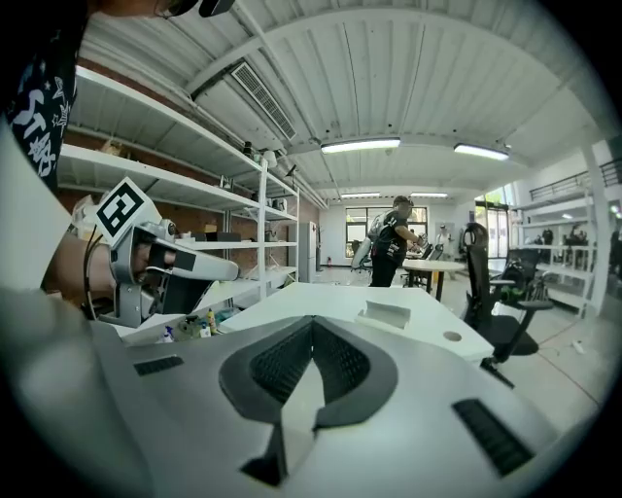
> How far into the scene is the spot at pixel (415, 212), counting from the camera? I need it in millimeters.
Its depth is about 4661 mm.
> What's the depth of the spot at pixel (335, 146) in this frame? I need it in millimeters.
The camera is 1970 mm from the spot at pixel (335, 146).
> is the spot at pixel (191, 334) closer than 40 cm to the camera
no
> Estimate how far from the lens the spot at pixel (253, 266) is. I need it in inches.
Around 94.2 in.
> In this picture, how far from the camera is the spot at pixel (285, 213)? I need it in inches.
Roughly 83.7 in from the viewpoint.
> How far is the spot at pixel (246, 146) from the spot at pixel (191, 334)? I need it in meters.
About 1.895 m.
